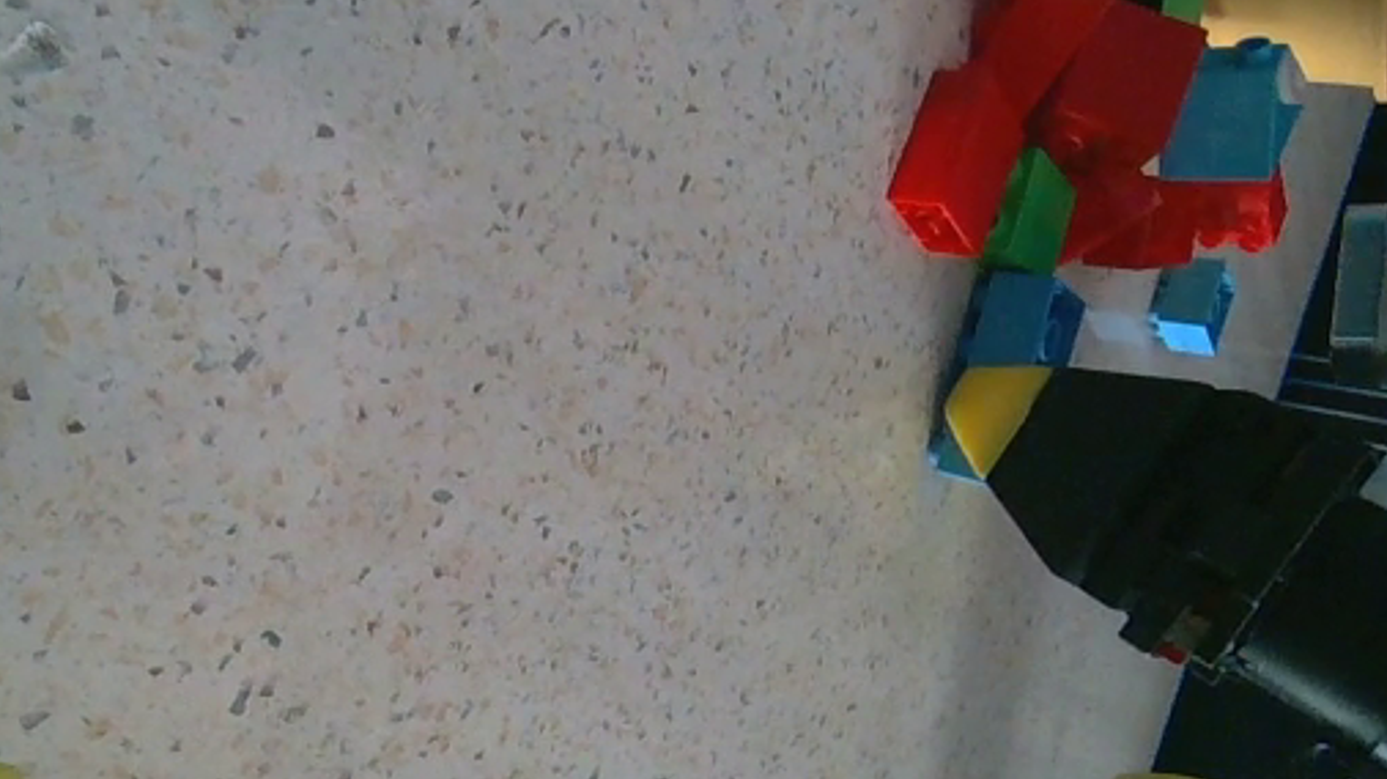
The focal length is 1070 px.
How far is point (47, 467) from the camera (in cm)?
13.7
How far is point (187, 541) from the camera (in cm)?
15.3
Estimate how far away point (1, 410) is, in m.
0.131
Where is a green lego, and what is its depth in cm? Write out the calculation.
Pixel: (1029, 229)
Endpoints: (1015, 269), (1055, 163)
Span in pixels = √((1055 - 1015)² + (269 - 163)²) = 113 px
True span ≈ 3.4 cm
Distance = focal length × true span / span in pixels = 1070 × 3.4 / 113 = 32.2 cm
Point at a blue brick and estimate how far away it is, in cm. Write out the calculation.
Pixel: (1237, 119)
Endpoints: (1212, 179), (1268, 42)
Span in pixels = √((1268 - 1212)² + (179 - 42)²) = 148 px
True span ≈ 4.3 cm
Distance = focal length × true span / span in pixels = 1070 × 4.3 / 148 = 31.1 cm
